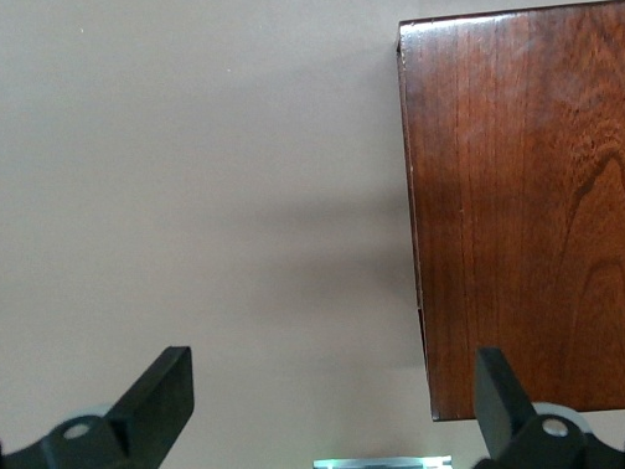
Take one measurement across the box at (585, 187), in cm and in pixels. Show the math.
Physical span ≈ 34.2 cm
Endpoints: (570, 5), (604, 409)
Span in pixels = √((604 - 570)² + (409 - 5)²) = 405 px
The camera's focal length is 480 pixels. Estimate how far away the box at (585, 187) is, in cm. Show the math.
Depth = focal length · physical span / span in pixels = 480 · 34.2 / 405 = 40.5 cm
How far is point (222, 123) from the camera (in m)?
0.59
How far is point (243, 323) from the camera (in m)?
0.64
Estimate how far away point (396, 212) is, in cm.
60.2
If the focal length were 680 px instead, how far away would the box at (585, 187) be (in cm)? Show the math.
Depth = focal length · physical span / span in pixels = 680 · 34.2 / 405 = 57.4 cm
